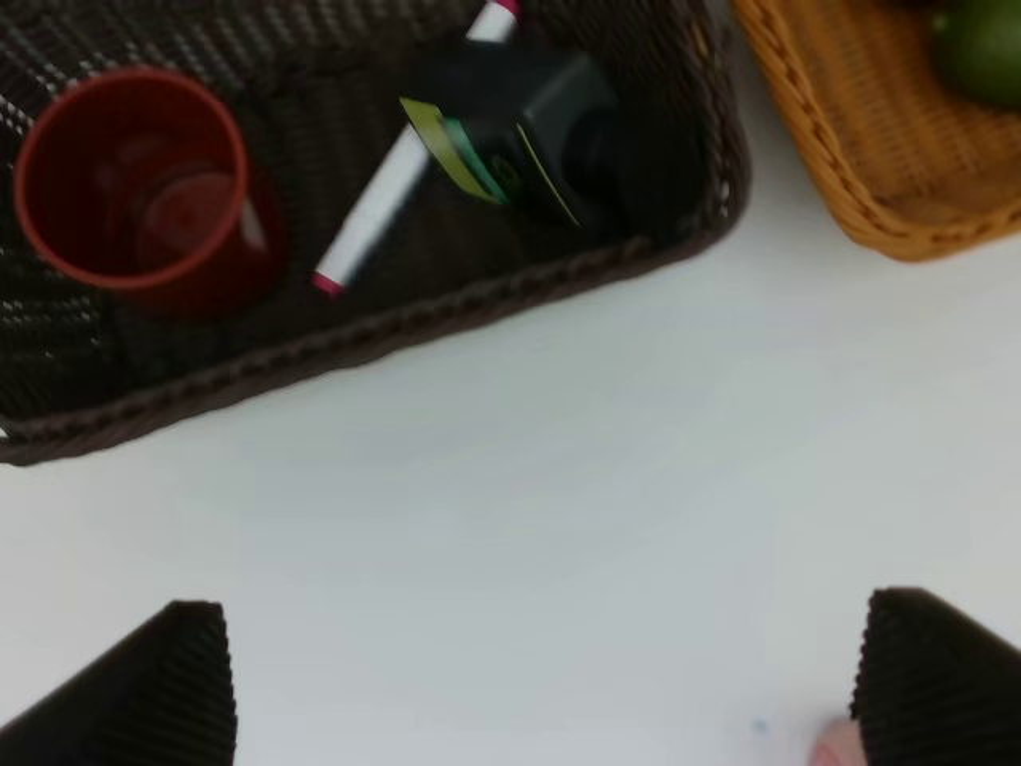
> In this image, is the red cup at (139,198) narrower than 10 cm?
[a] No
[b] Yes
b
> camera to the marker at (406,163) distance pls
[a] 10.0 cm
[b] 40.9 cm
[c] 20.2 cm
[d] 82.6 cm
b
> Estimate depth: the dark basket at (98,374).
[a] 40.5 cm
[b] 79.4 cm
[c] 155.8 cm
a
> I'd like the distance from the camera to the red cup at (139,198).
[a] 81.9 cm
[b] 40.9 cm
b
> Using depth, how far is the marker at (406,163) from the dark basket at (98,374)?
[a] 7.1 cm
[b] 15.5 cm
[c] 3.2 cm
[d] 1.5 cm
b
